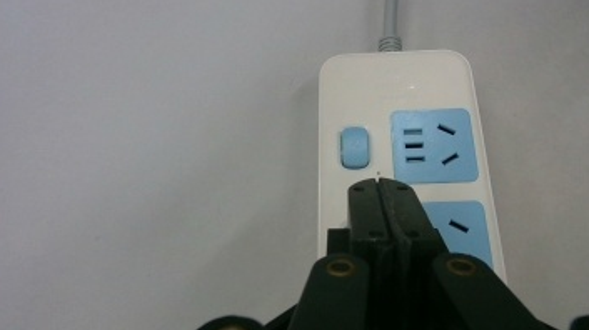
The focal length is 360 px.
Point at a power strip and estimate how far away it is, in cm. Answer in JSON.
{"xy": [401, 134], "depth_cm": 15.2}
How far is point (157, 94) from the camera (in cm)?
20.1
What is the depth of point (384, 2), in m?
0.219
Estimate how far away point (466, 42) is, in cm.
20.5
